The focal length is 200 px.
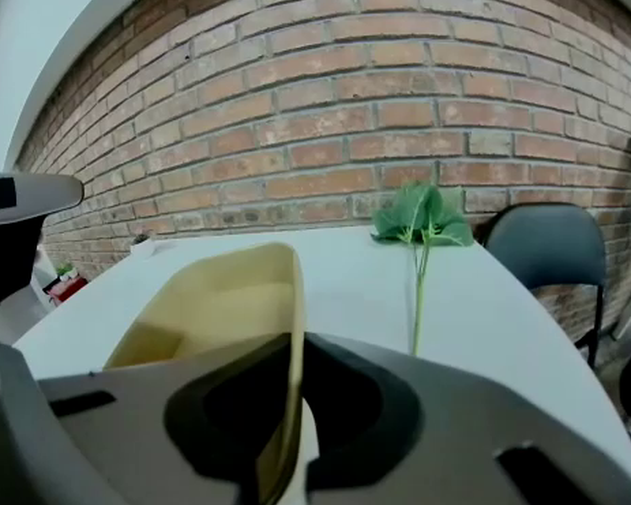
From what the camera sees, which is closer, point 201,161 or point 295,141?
point 295,141

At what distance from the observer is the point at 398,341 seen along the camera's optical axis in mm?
182

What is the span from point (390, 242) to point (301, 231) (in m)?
0.186

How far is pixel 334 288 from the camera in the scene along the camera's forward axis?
263 millimetres

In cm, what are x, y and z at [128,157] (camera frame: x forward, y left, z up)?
(41.1, 52.6, 25.9)

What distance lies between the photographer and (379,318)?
210 millimetres

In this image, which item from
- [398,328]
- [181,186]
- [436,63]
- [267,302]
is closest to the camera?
[267,302]

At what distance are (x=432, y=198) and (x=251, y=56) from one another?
41.7 centimetres

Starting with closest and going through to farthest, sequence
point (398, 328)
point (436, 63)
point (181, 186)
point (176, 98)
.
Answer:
point (398, 328) < point (436, 63) < point (176, 98) < point (181, 186)

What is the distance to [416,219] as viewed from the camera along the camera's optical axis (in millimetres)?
283

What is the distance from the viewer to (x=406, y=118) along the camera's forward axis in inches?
12.45

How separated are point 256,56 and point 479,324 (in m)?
0.533

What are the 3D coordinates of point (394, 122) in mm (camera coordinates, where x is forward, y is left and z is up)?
(323, -149, 234)

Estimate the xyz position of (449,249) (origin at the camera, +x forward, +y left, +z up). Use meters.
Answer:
(0.296, -0.209, 0.002)

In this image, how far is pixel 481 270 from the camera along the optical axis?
0.780ft

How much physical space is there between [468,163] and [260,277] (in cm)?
43.2

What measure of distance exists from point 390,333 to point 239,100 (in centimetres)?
46.3

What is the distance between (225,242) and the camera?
1.423 feet

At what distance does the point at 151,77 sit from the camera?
0.303m

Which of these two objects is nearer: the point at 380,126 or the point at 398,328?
the point at 398,328

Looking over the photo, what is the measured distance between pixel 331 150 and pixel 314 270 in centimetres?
23.0

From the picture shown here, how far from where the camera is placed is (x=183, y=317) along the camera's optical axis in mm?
152

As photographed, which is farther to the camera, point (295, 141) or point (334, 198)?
point (334, 198)
